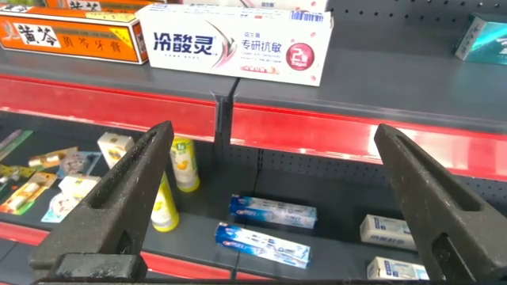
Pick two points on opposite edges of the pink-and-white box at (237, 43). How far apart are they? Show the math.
Real size ≈ 19.7 cm
Endpoints: (143, 37), (327, 49)
Apparent size = √((327 - 143)² + (49 - 37)²) = 184 px
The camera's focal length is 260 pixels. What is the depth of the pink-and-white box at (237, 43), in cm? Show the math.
Depth = focal length × real size / apparent size = 260 × 19.7 / 184 = 27.8 cm
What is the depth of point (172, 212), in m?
0.603
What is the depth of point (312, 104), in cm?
25.0
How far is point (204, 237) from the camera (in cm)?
61.2
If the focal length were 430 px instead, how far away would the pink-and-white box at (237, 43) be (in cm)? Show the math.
Depth = focal length × real size / apparent size = 430 × 19.7 / 184 = 46.0 cm
